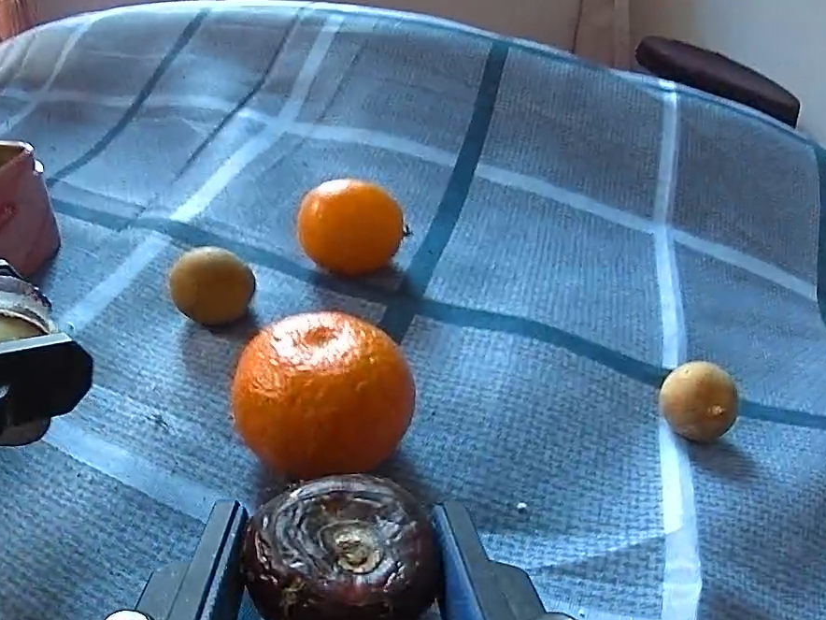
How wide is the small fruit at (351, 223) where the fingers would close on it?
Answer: 4.0 centimeters
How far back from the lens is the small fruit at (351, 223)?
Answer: 20.4 centimeters
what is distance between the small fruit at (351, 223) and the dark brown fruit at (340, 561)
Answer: 13.7 centimeters
